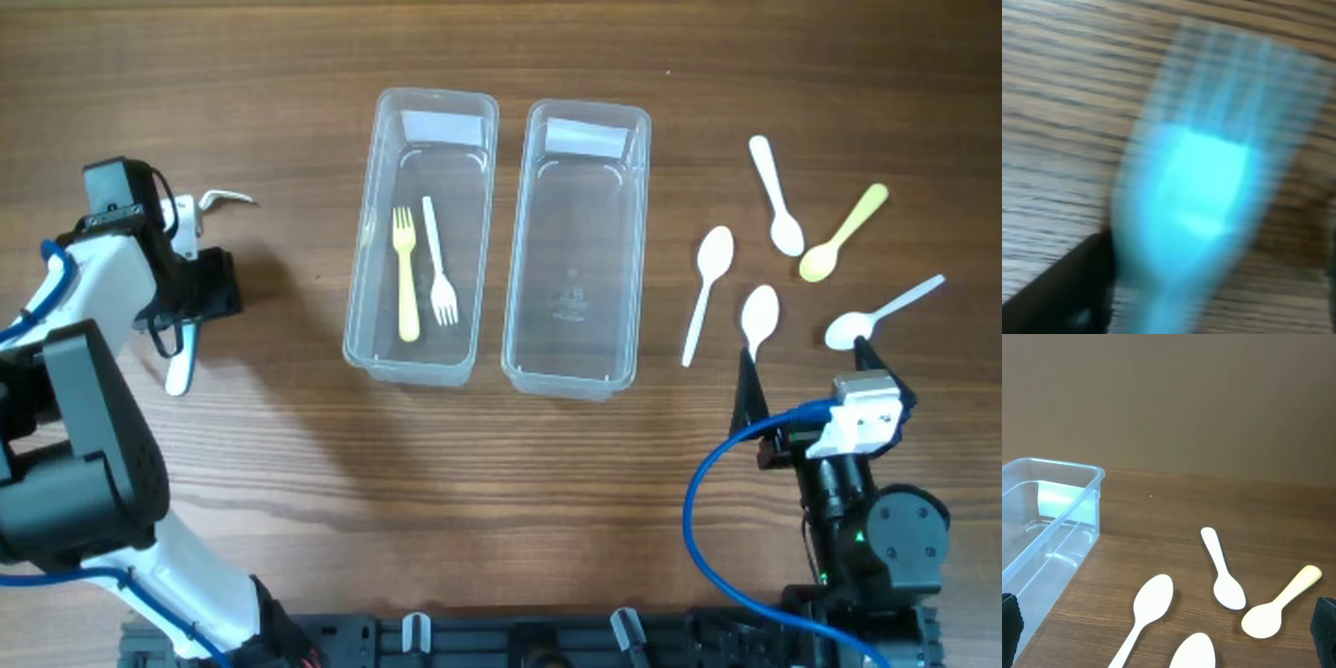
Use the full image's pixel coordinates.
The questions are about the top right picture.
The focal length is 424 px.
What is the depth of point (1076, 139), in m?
0.093
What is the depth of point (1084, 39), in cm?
8.9
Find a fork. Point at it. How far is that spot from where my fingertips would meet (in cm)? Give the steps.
Where the fingertips would meet: pixel (1221, 254), depth ≈ 9.5 cm
Fork: pixel (1222, 135), depth ≈ 9.1 cm
Ahead = object depth - fingertip depth = 9.1 - 9.5 = -0.4 cm
Right of the fingertips ≈ 0.0 cm
Down from the fingertips ≈ -2.7 cm
Total distance = √(ahead² + right² + down²) = √((-0.4)² + 0.0² + (-2.7)²) = 2.7 cm
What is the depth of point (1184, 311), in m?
0.101
